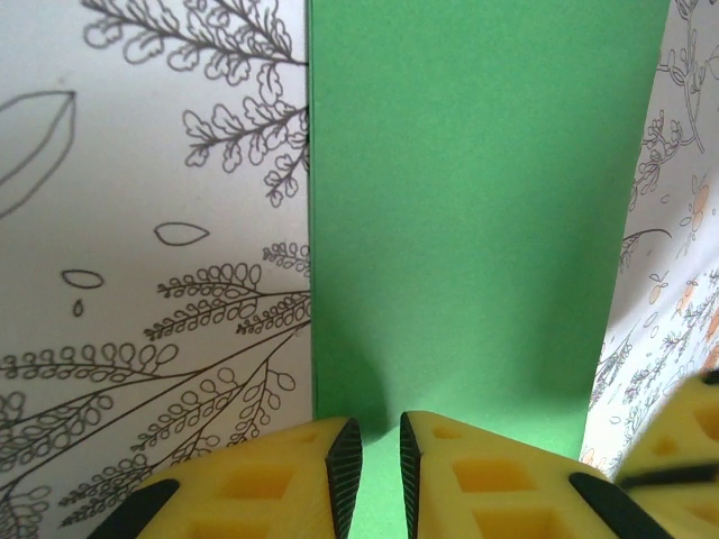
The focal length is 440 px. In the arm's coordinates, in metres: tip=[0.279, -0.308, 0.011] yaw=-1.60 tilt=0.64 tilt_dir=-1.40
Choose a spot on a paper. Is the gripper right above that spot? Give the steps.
Paper: at (155, 253)
Going straight down, the gripper lands at: (369, 428)
Error right in the picture ≈ -0.035 m
Error up in the picture ≈ 0.047 m
Picture right, in the arm's axes = (cos(yaw), sin(yaw)) = (cos(-1.60), sin(-1.60)) = (-0.029, -1.000)
Picture up, in the arm's axes = (-sin(yaw), cos(yaw)) = (1.000, -0.029)
Move = error right · picture right + error up · picture up = -0.035 · (-0.029, -1.000) + 0.047 · (1.000, -0.029) = (0.048, 0.034) m
New position = tip + move = (0.279, -0.308) + (0.048, 0.034) = (0.327, -0.274) m
Length of the move = √(0.048² + 0.034²) = 0.059 m
Lined up (within 0.02 m)? 0.059 ≥ 0.02, so no
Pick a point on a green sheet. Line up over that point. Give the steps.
Green sheet: at (478, 124)
Going straight down, the gripper lands at: (369, 428)
Error right in the picture ≈ 0.027 m
Error up in the picture ≈ 0.062 m
Picture right, in the arm's axes = (cos(yaw), sin(yaw)) = (cos(-1.60), sin(-1.60)) = (-0.029, -1.000)
Picture up, in the arm's axes = (-sin(yaw), cos(yaw)) = (1.000, -0.029)
Move = error right · picture right + error up · picture up = 0.027 · (-0.029, -1.000) + 0.062 · (1.000, -0.029) = (0.061, -0.029) m
New position = tip + move = (0.279, -0.308) + (0.061, -0.029) = (0.340, -0.337) m
Length of the move = √(0.061² + (-0.029)²) = 0.068 m
Lined up before moving (within 0.02 m)? 0.068 ≥ 0.02, so no
